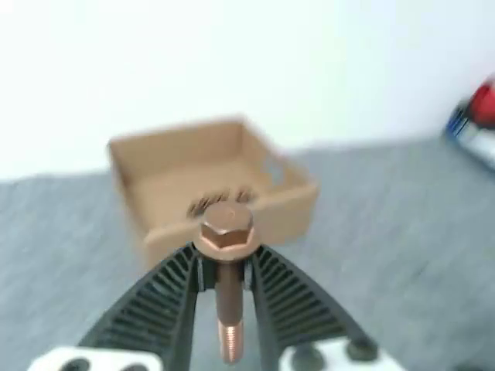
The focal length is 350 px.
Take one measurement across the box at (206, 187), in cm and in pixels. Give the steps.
True size ~ 22.8 cm
Opposite edges: (125, 203), (303, 170)
Size in the image = sqrt((303 - 125)**2 + (203 - 170)**2) = 181 px
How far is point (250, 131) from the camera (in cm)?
48.7
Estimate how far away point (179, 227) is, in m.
0.318
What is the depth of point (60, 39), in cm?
39.7
